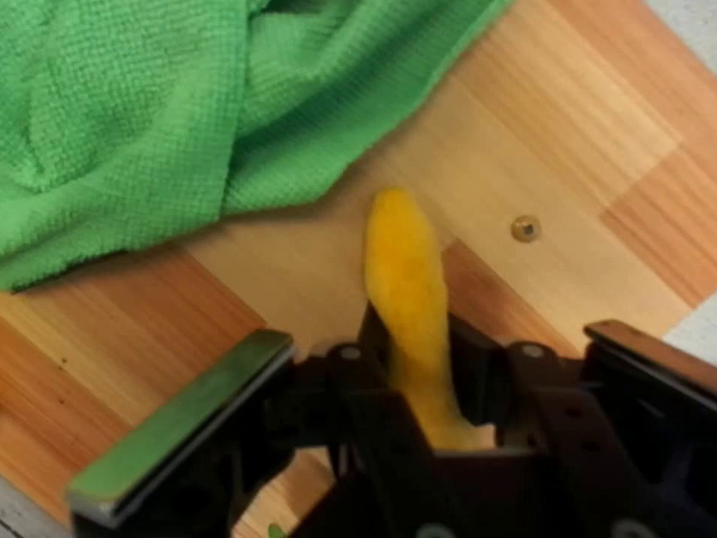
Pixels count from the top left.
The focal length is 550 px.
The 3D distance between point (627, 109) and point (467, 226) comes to 55 mm.
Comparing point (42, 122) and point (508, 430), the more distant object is point (42, 122).
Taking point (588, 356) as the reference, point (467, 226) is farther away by 44 mm.
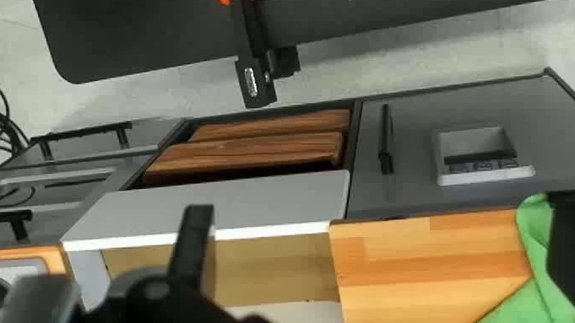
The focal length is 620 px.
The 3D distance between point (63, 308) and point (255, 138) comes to 990 mm.
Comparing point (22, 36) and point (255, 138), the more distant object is point (22, 36).
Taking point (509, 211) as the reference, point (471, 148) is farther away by 248 mm.
